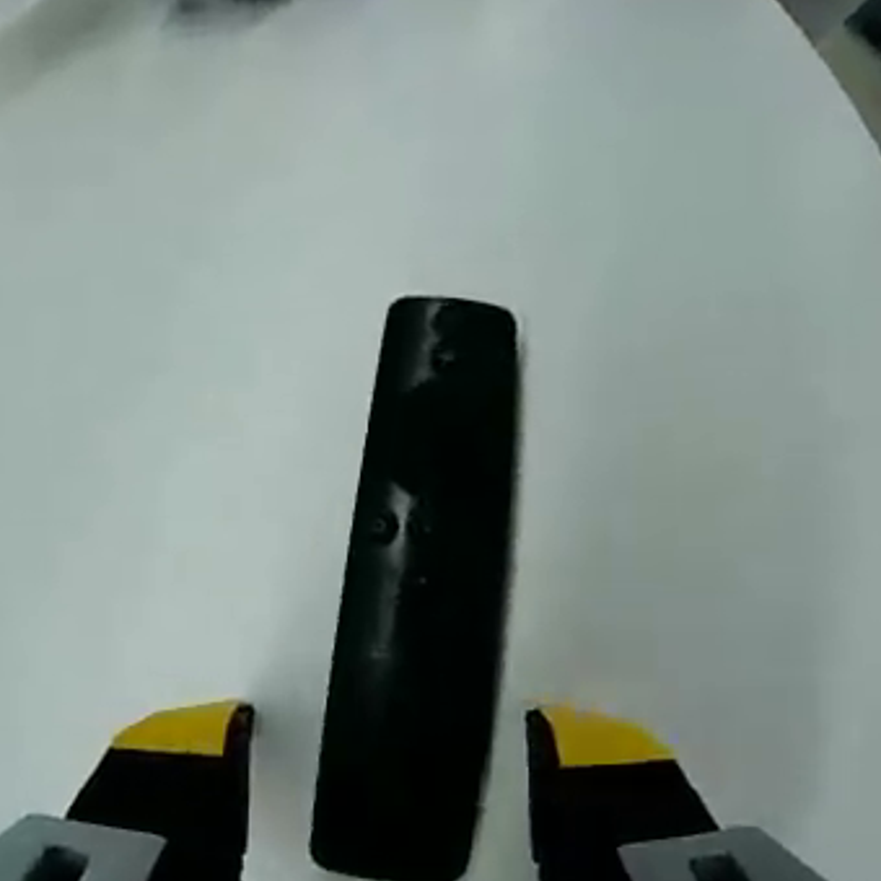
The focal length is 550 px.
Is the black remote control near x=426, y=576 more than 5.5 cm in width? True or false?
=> false
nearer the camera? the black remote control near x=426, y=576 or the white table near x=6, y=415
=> the black remote control
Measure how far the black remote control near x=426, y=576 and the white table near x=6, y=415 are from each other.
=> 15.4 cm
